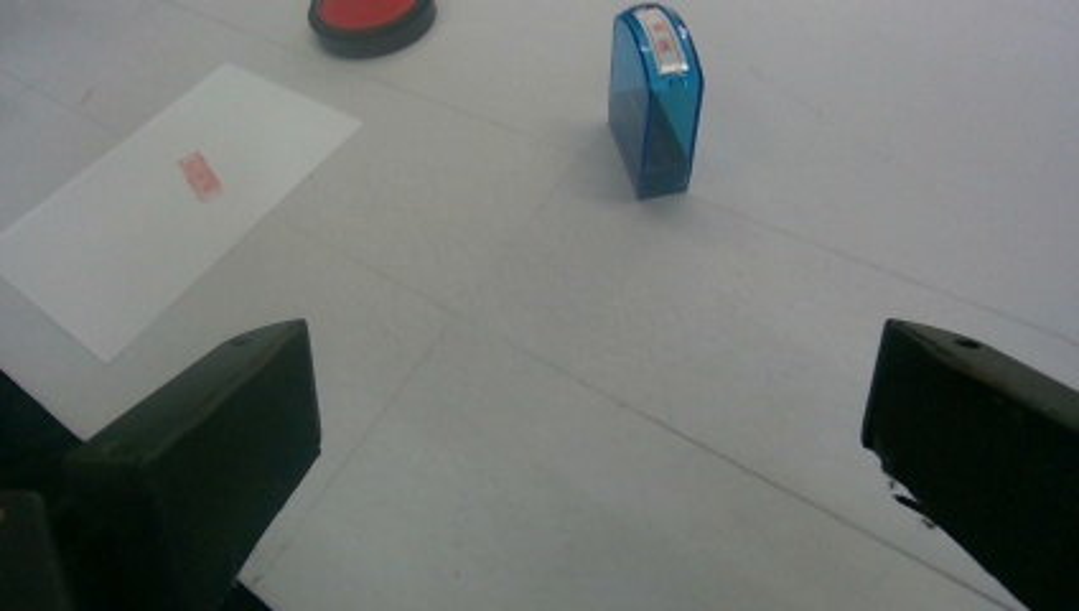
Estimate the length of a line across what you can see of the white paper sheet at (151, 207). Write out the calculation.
Physical size ≈ 14.8 cm
Edge pixels: (43, 310), (280, 87)
Size in pixels = √((280 - 43)² + (310 - 87)²) = 325 px
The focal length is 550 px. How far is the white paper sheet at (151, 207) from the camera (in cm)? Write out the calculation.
Distance = focal length × physical size / size in pixels = 550 × 14.8 / 325 = 25.0 cm
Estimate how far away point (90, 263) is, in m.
0.239
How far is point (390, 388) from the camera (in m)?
0.195
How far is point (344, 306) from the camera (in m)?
0.214
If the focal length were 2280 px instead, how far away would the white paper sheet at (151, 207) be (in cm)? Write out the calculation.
Distance = focal length × physical size / size in pixels = 2280 × 14.8 / 325 = 103.8 cm
